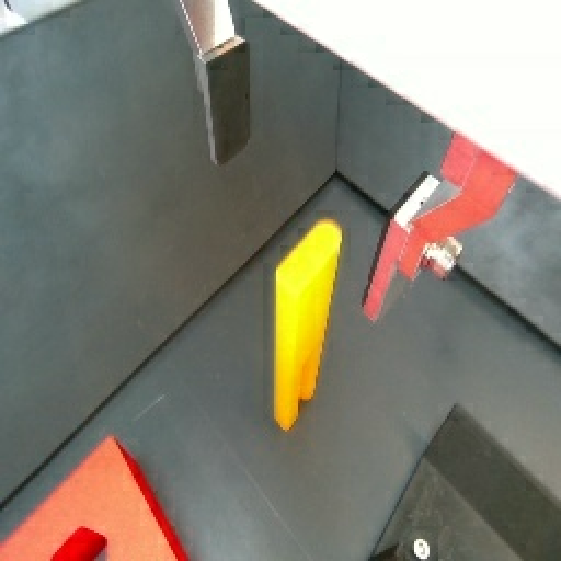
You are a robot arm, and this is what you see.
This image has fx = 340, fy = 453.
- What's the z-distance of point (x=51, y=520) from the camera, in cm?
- roughly 20.7 cm
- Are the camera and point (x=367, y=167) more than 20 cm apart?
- yes
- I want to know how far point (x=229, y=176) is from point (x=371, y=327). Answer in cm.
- roughly 17.5 cm
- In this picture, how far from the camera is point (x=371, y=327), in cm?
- roughly 32.4 cm
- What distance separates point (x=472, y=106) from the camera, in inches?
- roughly 2.7 in
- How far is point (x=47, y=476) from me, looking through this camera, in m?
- roughly 0.265 m
